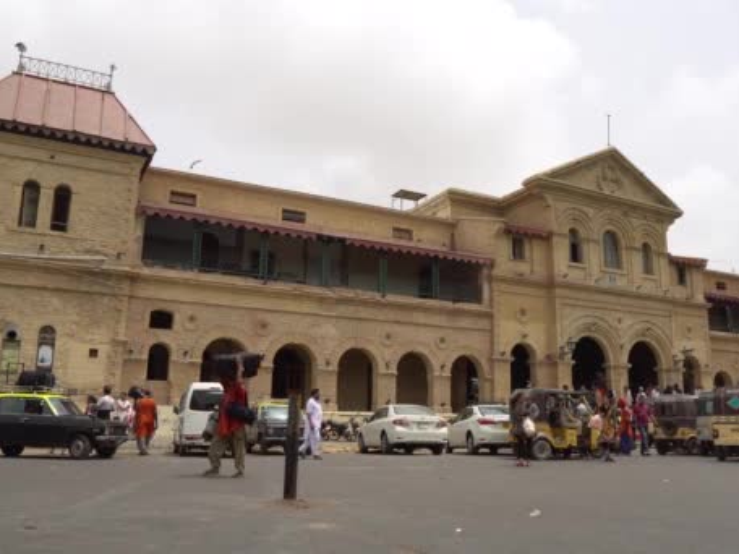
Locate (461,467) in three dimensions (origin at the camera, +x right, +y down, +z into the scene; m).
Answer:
(1.98, 4.11, 16.05)

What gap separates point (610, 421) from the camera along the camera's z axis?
19.0 m

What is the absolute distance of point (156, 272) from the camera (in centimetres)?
2635

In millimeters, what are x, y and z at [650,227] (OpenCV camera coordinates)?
(14322, -2519, 37380)

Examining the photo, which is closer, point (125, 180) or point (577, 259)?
point (125, 180)

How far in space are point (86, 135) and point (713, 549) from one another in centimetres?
2453

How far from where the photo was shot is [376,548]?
6363 millimetres

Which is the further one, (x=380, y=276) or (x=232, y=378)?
(x=380, y=276)

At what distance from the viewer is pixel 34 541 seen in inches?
250

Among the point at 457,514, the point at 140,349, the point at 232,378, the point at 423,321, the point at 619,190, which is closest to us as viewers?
the point at 457,514

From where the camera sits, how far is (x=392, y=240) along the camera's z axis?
32.0 m

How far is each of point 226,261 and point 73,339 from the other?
6587 millimetres

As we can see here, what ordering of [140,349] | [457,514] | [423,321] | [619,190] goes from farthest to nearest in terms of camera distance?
[619,190] → [423,321] → [140,349] → [457,514]

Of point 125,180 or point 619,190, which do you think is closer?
point 125,180

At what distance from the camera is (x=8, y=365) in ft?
78.0

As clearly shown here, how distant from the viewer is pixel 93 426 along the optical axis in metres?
17.1

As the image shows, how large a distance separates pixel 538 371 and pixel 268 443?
1639 cm

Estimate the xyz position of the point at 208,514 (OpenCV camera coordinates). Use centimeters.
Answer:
(-170, 252, 805)

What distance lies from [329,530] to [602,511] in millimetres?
3612

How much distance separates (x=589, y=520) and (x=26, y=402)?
13506 mm

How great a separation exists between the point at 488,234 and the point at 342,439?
11469 mm

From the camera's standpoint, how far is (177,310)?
2652cm

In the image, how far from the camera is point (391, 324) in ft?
98.9
